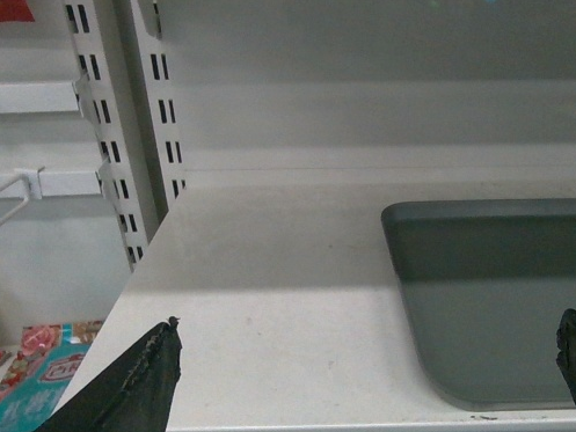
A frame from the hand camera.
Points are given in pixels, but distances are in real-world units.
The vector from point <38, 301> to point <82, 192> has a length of 19.9 centimeters.
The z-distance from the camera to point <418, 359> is 30.0 centimeters.
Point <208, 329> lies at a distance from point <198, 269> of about 8.6 centimeters.
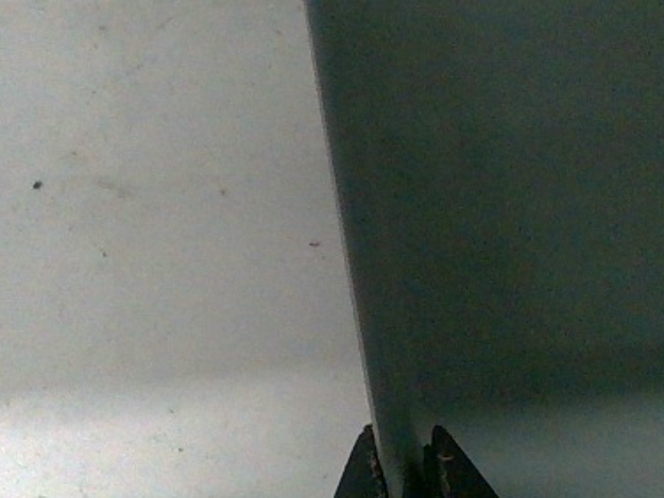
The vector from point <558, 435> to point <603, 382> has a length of 1.2 centimeters.
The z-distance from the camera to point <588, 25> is 14.8 centimeters.
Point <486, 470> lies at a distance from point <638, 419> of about 2.8 centimeters.
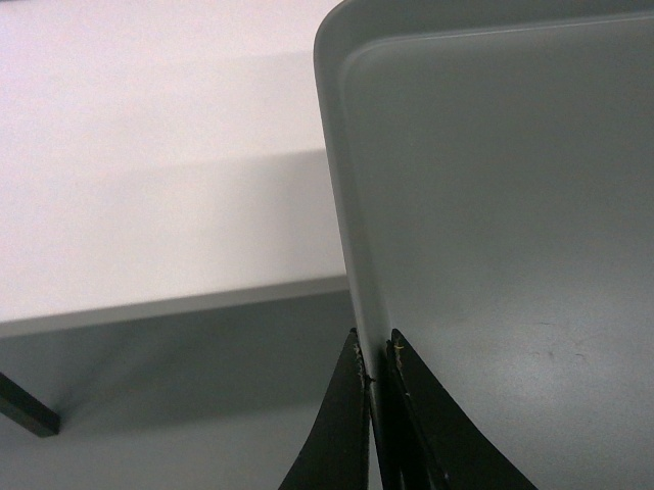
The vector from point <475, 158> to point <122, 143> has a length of 23.4 centimeters.
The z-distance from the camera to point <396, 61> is 15.5 centimeters.
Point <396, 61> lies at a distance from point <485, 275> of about 9.1 centimeters.
